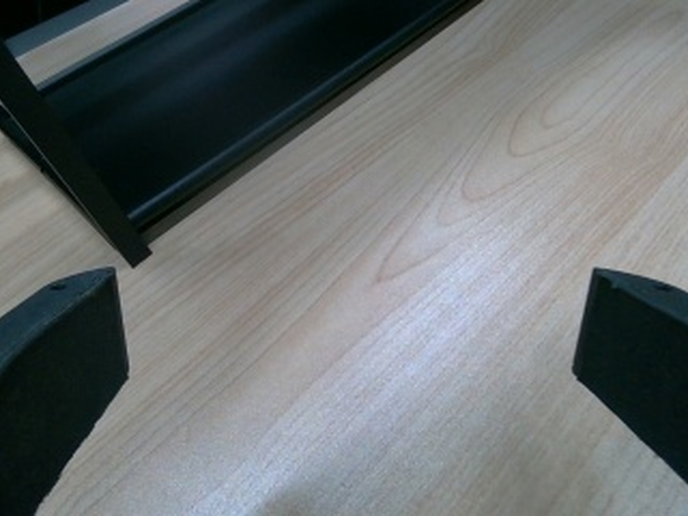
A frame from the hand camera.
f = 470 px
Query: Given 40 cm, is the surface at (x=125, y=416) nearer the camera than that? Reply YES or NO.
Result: YES.
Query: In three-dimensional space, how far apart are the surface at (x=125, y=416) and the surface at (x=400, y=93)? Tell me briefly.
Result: Close to 24.7 cm.
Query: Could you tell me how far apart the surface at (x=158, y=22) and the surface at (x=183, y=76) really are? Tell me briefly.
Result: roughly 16.1 cm
